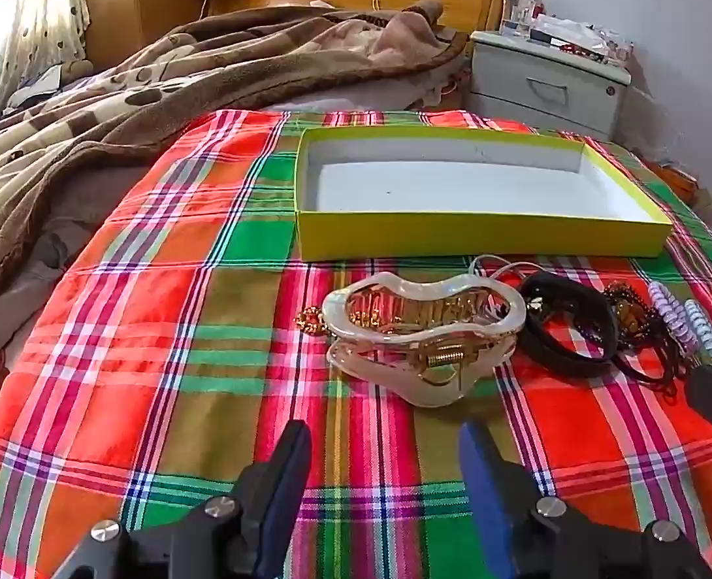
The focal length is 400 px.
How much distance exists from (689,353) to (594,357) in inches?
2.72

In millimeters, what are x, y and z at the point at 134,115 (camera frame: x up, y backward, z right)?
(256, -480, -321)

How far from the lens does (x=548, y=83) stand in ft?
2.626

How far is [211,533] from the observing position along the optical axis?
6.5 cm

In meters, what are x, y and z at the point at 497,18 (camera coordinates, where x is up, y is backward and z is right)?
(0.900, -1.038, 0.436)

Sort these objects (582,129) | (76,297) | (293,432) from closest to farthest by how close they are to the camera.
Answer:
(293,432)
(76,297)
(582,129)

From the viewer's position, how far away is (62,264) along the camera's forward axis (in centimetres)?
38.4

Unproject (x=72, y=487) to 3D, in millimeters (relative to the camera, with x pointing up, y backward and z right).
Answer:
(-82, -128, -127)

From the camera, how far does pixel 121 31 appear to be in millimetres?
1478

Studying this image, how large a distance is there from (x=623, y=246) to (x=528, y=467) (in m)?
0.198

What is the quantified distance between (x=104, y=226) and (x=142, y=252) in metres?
0.070

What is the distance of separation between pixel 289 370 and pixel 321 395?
2.1 cm

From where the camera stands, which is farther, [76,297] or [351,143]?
[351,143]

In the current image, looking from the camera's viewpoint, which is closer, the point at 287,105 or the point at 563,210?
the point at 563,210

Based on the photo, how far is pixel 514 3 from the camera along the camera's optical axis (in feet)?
2.475

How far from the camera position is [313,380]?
179 millimetres

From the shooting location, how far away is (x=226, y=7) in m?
1.583

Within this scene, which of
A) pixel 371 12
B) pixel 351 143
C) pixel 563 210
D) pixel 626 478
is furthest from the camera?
pixel 371 12

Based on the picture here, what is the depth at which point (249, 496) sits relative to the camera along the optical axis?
3.07 inches

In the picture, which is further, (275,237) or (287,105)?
(287,105)

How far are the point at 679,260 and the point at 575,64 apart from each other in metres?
0.737

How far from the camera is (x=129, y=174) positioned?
1.443 ft

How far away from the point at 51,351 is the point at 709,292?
18.29 inches
